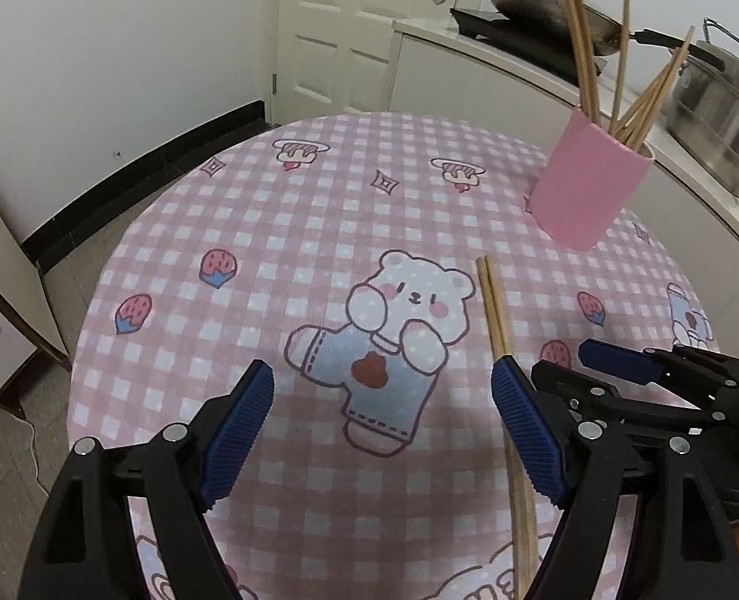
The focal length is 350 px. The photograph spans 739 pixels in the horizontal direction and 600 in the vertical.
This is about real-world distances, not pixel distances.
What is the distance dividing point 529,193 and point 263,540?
34.6 centimetres

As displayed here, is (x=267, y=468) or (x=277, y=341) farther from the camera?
(x=277, y=341)

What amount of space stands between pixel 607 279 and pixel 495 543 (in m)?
0.233

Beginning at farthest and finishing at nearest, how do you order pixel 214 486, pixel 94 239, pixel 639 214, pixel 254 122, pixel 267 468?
pixel 254 122, pixel 94 239, pixel 639 214, pixel 267 468, pixel 214 486

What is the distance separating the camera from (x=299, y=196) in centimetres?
25.8

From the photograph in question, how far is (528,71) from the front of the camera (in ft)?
1.278

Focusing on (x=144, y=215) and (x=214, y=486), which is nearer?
(x=214, y=486)

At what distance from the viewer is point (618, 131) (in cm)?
22.0

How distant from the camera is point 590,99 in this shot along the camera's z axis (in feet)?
0.581

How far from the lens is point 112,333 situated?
17.3 cm

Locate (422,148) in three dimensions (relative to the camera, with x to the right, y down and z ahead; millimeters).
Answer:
(52, -150, 320)

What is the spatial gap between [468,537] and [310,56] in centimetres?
153.8

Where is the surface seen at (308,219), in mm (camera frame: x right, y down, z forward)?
(-45, -58, 245)

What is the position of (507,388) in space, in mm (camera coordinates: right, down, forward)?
(44, 29, 104)

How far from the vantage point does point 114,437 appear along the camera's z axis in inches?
5.55

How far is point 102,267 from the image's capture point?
100.4 cm

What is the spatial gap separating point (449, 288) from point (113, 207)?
150.2 centimetres

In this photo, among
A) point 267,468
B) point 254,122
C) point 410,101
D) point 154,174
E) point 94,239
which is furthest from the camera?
point 254,122

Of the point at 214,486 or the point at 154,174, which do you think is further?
the point at 154,174

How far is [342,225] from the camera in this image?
246 millimetres

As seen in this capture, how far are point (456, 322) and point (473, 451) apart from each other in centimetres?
8.1

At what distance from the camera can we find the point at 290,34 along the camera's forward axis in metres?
1.123

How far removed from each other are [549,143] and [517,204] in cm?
26.1
